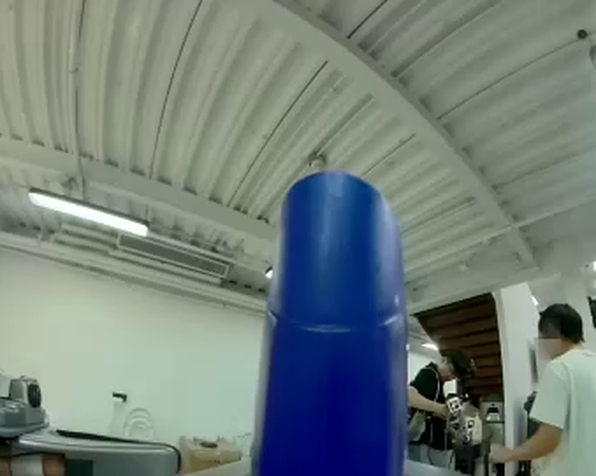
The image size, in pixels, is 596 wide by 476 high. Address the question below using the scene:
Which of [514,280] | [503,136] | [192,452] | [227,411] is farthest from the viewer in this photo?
[227,411]

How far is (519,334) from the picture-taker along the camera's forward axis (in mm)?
2584

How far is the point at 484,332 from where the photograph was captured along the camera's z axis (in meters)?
3.235

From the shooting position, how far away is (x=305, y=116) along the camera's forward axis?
69.05 inches

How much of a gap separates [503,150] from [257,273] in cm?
307.7

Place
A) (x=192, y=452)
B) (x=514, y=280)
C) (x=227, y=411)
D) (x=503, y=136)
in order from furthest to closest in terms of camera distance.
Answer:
(x=227, y=411)
(x=514, y=280)
(x=192, y=452)
(x=503, y=136)

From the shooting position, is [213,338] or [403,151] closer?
[403,151]

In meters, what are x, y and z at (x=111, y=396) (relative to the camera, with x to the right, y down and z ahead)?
(-2.271, 1.666, 2.451)

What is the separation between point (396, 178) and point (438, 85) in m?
0.777

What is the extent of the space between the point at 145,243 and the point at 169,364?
152.1cm

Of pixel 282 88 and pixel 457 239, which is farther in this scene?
pixel 457 239

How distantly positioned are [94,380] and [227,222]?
7.964ft

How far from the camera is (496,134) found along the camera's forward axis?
1535 millimetres

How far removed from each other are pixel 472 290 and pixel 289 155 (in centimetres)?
259.8

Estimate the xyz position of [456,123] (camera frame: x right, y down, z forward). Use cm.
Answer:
(97.2, -79.0, 157.1)

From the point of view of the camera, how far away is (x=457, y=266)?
2894 millimetres

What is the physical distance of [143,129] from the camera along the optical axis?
6.143 ft

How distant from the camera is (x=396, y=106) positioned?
4.506 ft

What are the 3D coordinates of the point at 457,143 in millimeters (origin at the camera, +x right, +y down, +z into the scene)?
(1052, -706, 1678)

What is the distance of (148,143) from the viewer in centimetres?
198.0

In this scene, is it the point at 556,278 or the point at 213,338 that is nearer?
the point at 556,278

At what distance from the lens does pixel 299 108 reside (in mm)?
1706

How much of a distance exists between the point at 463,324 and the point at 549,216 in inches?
87.48
